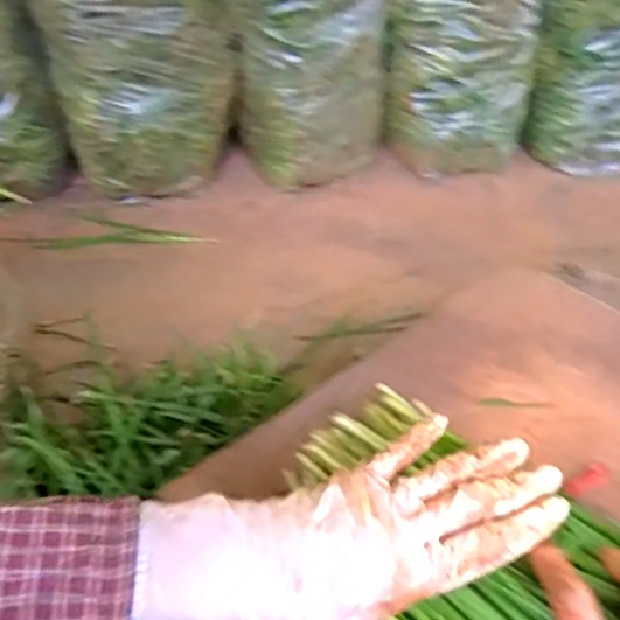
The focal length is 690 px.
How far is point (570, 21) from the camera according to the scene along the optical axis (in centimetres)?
136.0

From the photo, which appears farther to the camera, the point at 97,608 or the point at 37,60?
the point at 37,60

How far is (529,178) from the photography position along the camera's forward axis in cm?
154.6

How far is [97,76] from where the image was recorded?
4.158 ft

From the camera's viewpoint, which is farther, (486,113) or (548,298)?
(486,113)

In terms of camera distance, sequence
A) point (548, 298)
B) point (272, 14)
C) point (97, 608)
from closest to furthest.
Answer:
point (97, 608) < point (548, 298) < point (272, 14)

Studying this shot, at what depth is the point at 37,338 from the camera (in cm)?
110.1

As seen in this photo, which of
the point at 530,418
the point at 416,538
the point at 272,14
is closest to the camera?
the point at 416,538

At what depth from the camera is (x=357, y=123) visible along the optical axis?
1.412m

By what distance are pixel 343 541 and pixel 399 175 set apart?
128.0 centimetres

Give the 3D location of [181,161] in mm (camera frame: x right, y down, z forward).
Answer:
(-252, -293, 1363)

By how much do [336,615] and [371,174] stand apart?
1265 millimetres

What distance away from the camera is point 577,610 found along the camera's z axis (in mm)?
313

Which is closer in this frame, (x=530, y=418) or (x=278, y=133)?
(x=530, y=418)

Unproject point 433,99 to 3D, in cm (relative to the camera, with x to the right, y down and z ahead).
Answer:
(25.5, -43.2, 140.7)

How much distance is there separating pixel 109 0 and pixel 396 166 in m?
0.662

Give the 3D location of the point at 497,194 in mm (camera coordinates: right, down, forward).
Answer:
(419, -257, 1519)

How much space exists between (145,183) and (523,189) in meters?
0.819

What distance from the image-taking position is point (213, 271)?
121.9 centimetres

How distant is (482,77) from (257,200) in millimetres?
527

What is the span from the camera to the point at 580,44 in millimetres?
1360

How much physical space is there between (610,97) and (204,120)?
0.843 metres

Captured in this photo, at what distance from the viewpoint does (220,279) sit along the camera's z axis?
3.960 ft
